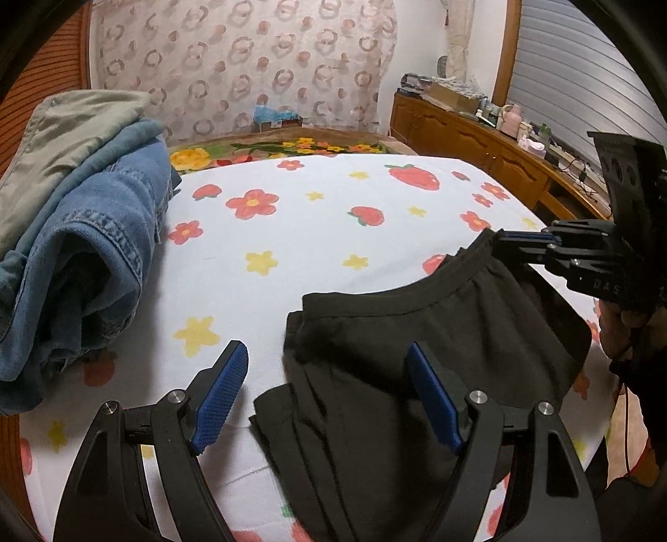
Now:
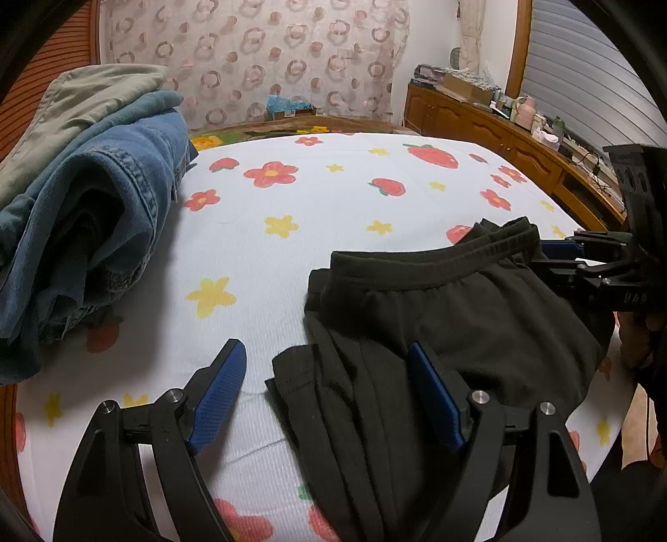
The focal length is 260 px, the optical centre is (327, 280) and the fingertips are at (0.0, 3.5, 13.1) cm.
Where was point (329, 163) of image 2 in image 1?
[309, 191]
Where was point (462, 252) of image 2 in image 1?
[437, 278]
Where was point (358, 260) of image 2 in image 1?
[332, 299]
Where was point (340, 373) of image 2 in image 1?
[313, 409]
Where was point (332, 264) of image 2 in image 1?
[307, 304]
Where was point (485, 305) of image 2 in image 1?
[457, 327]
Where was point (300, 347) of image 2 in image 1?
[277, 387]
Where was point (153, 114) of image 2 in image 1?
[135, 149]
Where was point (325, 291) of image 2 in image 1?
[301, 329]
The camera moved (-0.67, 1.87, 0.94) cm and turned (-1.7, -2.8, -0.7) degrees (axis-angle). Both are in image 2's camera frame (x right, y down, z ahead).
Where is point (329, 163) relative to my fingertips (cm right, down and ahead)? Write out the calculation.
Match in image 1: (309, 191)
Lens distortion: too large to triangulate
Depth ≈ 25.2 cm
Right of the camera ≈ 0.3 cm
Down from the camera ≈ -12.2 cm
From the fingertips = (right, down, depth) − fingertips = (0.3, -12.2, 25.2) − (0.0, 3.5, 13.1) = (0.3, -15.7, 12.1) cm
Between the fingers? no
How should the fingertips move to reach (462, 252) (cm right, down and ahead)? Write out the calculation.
Match in image 1: (437, 278)
Lens distortion: too large to triangulate
Depth ≈ 13.8 cm
Right of the camera ≈ 8.1 cm
Down from the camera ≈ -1.7 cm
From the fingertips = (right, down, depth) − fingertips = (8.1, -1.7, 13.8) − (0.0, 3.5, 13.1) = (8.1, -5.2, 0.7) cm
Between the fingers? no
